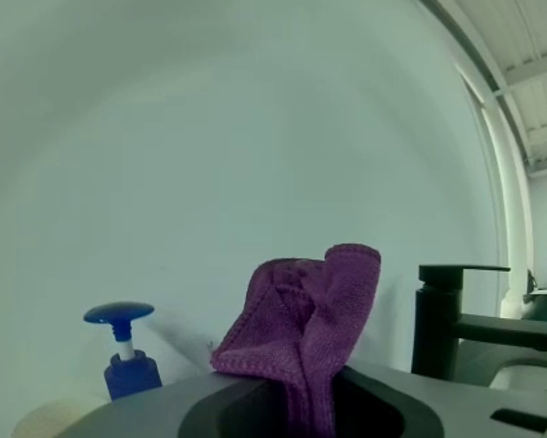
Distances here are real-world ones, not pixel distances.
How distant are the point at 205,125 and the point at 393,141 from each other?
0.26 m

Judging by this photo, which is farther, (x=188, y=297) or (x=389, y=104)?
(x=389, y=104)

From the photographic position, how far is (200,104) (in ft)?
0.58

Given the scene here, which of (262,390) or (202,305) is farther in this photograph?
(202,305)

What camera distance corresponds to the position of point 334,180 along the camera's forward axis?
214 mm

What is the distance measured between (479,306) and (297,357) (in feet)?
1.96

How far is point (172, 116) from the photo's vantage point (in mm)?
164

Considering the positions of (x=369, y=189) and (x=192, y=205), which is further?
(x=369, y=189)

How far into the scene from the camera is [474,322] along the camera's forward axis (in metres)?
0.12

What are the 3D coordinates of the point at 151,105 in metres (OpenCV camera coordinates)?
(-0.108, -0.102, 0.159)

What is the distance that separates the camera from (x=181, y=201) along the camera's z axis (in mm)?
155

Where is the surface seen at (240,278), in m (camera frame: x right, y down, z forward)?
(-0.028, 0.048, 0.159)

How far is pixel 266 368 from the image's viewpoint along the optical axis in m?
0.07

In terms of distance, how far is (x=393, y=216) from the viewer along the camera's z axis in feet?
0.79

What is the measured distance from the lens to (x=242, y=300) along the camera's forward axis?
156mm

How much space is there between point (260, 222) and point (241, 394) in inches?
5.24

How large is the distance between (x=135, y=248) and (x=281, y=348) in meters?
0.13
